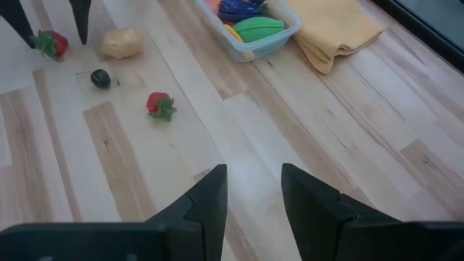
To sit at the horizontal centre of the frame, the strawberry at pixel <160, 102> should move right.
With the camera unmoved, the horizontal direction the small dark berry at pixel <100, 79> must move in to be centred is right.
